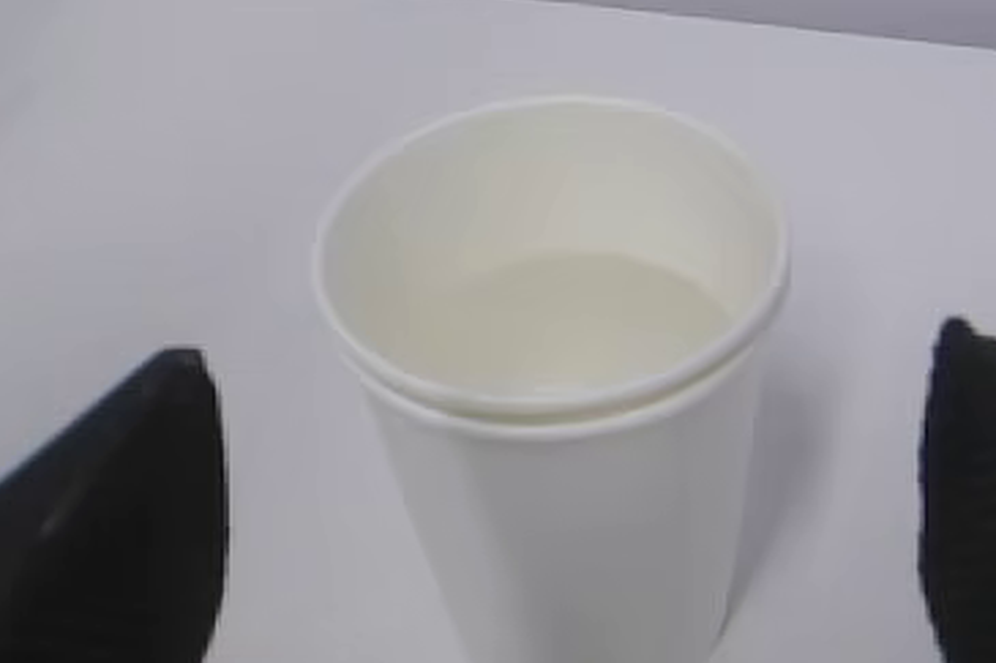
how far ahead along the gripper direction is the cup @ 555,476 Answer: 54 mm
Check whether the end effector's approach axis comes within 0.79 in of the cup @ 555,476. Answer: no
